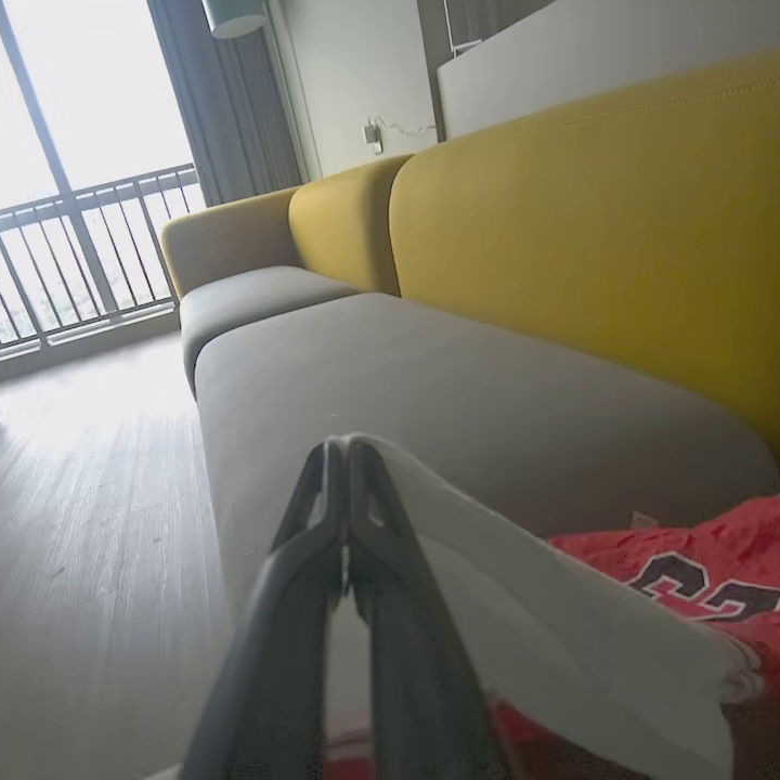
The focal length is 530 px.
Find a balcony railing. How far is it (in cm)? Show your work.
Location: (5, 280)
Edges: (36, 200), (69, 328)
Span in the image = sqrt((69 - 36)^2 + (328 - 200)^2) = 132 px
Actual span ≈ 81.6 cm
Distance = focal length * actual span / span in the image = 530 * 81.6 / 132 = 327.6 cm
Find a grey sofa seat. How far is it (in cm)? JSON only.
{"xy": [280, 294], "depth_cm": 166.7}
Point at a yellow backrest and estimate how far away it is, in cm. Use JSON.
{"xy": [746, 223], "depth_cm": 52.6}
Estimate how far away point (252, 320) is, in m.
1.531
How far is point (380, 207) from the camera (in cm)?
152.2
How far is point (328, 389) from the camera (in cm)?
79.9
